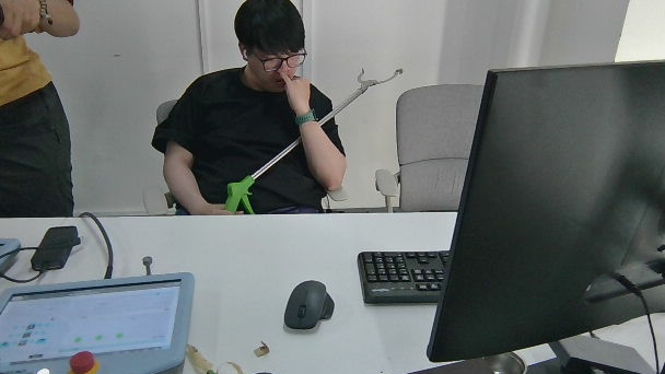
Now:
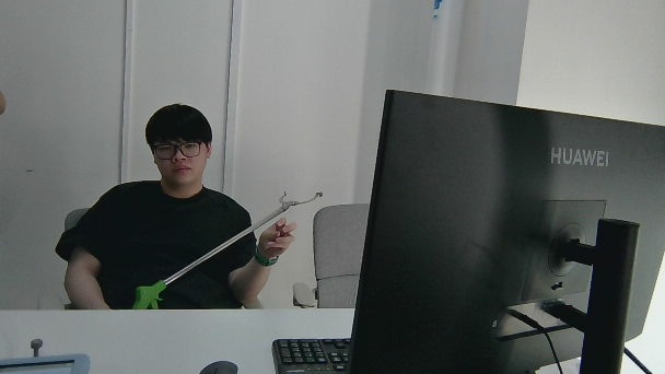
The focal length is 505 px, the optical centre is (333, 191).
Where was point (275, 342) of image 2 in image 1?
[360, 256]
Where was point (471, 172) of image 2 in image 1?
[581, 148]
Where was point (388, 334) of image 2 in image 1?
[475, 307]
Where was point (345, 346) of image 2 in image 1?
[428, 261]
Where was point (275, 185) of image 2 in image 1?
[355, 61]
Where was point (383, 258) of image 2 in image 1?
[474, 243]
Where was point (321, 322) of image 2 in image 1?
[404, 232]
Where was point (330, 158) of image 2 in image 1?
[414, 28]
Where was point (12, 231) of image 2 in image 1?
[110, 115]
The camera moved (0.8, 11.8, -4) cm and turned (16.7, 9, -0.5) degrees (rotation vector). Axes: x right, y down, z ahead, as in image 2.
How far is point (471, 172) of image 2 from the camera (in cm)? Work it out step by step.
Same point in image 1: (581, 148)
Lens distortion: small
With the camera's turn undone = (581, 148) rotated by (-16.7, -9, 0.5) degrees = (492, 297)
Parallax in y = 297 - 172 = 125 px
Pixels from centre = 297 - 191 = 106 px
Depth = (focal length · move down - pixels from centre · move ahead) / parallax = (505 · 11.8 - 106 · (-4)) / 125 = (5959 - (-424)) / 125 = 6383 / 125 = 51.1 cm
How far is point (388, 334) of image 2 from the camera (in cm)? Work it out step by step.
Same point in image 1: (475, 307)
Lens distortion: small
With the camera's turn undone = (475, 307) rotated by (-16.7, -9, 0.5) degrees = (402, 472)
Parallax in y = 472 - 334 = 138 px
Pixels from centre = 472 - 191 = 281 px
Depth = (focal length · move down - pixels from centre · move ahead) / parallax = (505 · 11.8 - 281 · (-4)) / 138 = (5959 - (-1124)) / 138 = 7083 / 138 = 51.3 cm
